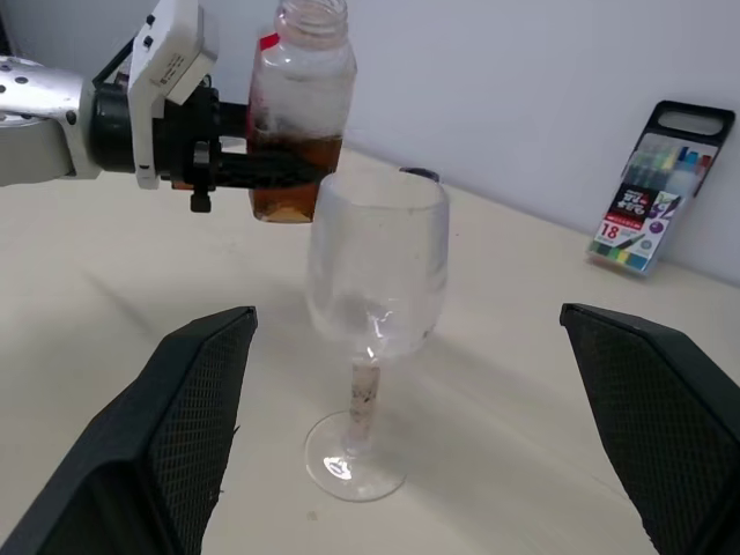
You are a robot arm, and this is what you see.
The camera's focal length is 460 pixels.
Prompt: Tell me how much more distant point (734, 293) is than point (300, 142). Answer in a sentence.
Response: How much farther point (734, 293) is than point (300, 142) from the camera: 222 mm.

Prompt: Tell me how much more distant point (616, 205) is than point (497, 531). Answer in a sentence.
Response: How much farther point (616, 205) is than point (497, 531) from the camera: 264 mm.

Prompt: Tell me how much more distant point (135, 141) is than point (629, 337). Answer in a sentence.
Response: How much farther point (135, 141) is than point (629, 337) from the camera: 164 mm.

